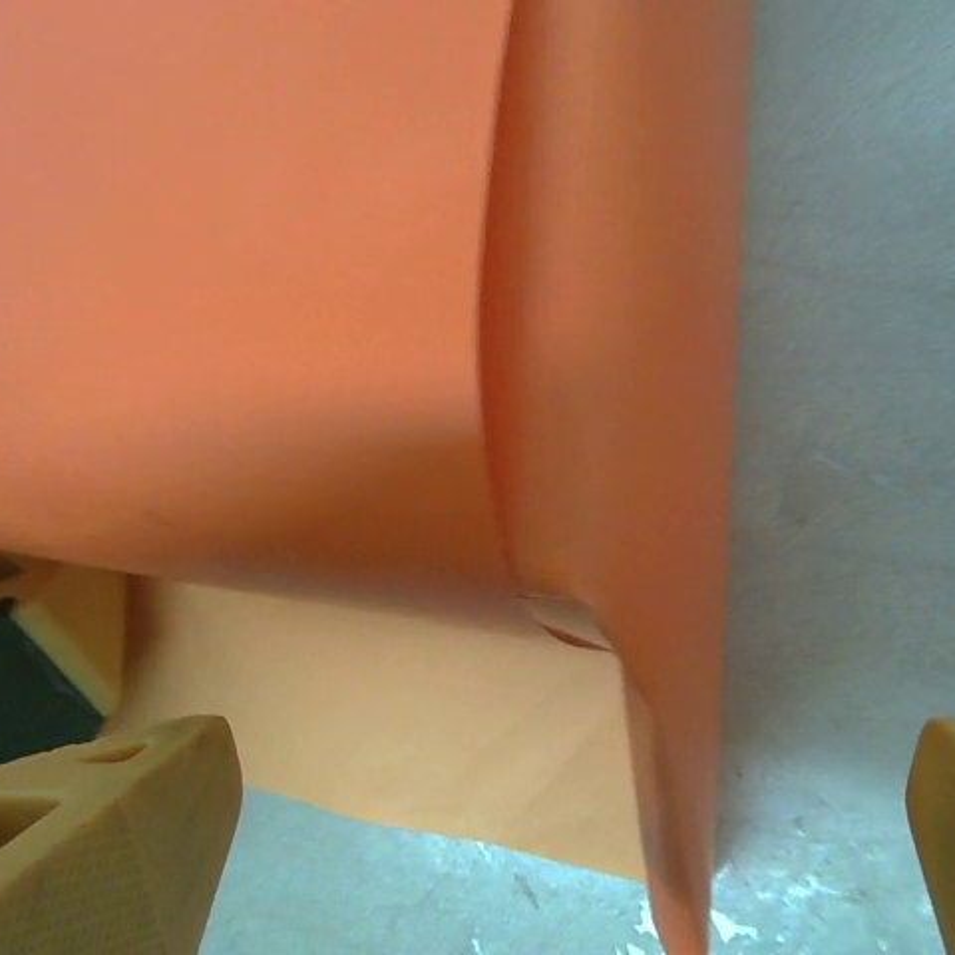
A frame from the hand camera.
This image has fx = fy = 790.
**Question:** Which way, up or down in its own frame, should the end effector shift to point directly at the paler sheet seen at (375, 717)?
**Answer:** Down

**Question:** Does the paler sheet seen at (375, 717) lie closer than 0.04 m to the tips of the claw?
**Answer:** Nope

